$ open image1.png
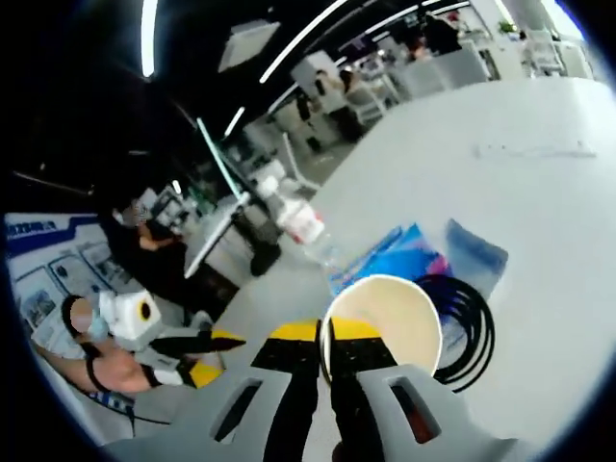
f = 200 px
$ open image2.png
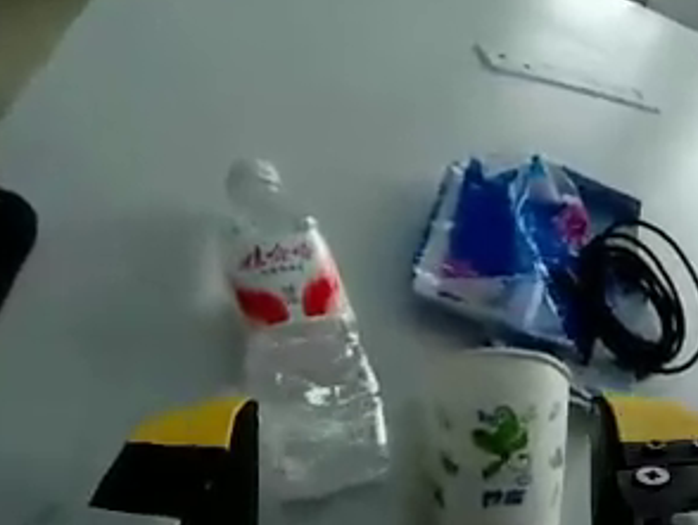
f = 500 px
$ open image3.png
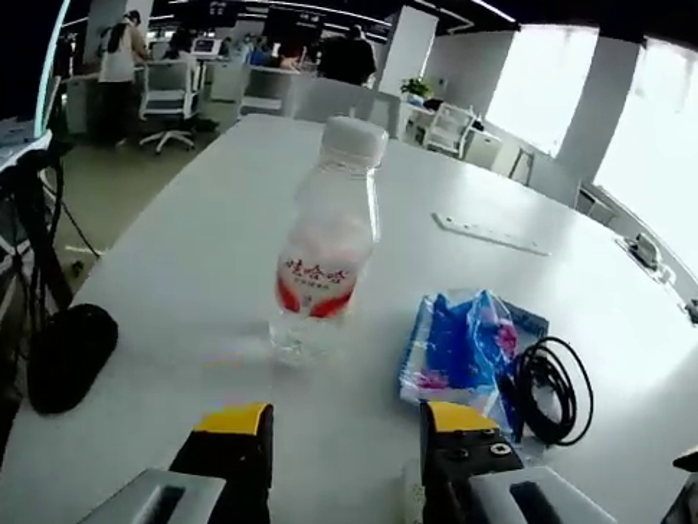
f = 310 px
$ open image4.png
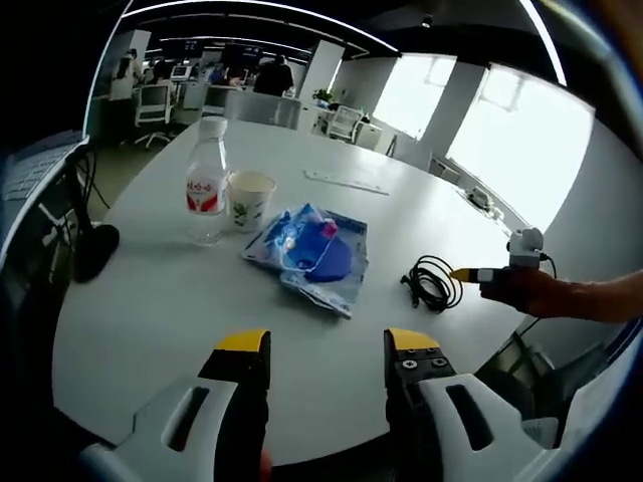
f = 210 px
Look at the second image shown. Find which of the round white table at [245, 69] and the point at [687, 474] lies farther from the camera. round white table at [245, 69]
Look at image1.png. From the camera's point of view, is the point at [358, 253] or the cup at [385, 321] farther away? point at [358, 253]
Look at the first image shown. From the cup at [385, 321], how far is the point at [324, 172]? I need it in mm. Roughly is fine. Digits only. 3078
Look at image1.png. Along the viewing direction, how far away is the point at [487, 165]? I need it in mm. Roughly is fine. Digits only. 249
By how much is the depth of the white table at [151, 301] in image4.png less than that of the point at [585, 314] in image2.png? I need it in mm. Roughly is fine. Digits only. 106
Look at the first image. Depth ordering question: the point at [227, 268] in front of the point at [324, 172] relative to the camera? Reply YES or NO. YES
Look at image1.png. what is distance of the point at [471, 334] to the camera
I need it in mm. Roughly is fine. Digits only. 124
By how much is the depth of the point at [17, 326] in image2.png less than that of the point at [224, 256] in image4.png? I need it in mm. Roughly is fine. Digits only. 52
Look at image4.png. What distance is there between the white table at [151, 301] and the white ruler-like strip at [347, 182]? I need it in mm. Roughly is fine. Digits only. 576
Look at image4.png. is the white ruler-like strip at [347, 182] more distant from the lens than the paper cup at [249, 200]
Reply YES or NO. YES
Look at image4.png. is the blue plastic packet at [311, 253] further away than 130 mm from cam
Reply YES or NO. YES
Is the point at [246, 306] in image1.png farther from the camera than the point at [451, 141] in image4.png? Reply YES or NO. NO
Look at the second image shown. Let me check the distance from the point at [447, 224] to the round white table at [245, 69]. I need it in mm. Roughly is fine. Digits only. 226
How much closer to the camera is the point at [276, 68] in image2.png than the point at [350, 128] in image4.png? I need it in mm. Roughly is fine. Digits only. 2772
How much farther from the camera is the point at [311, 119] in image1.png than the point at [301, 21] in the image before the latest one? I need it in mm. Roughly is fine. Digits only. 1327
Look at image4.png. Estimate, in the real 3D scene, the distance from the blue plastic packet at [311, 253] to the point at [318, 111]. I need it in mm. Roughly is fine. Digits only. 3428
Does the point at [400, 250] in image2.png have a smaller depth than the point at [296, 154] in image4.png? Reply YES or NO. YES
